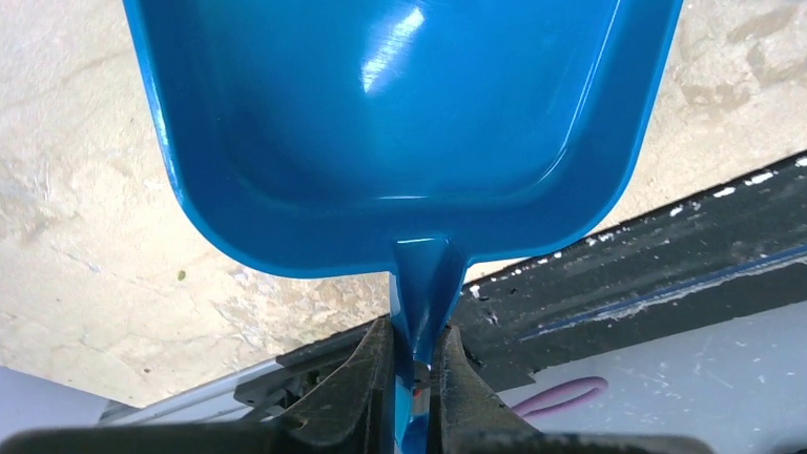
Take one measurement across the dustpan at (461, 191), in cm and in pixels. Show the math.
Real size: about 10.9 cm
Edge pixels: (174, 191), (621, 191)
Size in pixels = 621 - 174 = 447 px
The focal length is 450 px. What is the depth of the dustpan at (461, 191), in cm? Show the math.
Distance = focal length * real size / size in pixels = 450 * 10.9 / 447 = 11.0 cm
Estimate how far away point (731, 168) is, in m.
0.191
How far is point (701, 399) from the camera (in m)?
0.362
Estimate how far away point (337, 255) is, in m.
0.116
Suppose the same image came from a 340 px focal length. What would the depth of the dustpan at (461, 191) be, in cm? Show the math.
Distance = focal length * real size / size in pixels = 340 * 10.9 / 447 = 8.3 cm
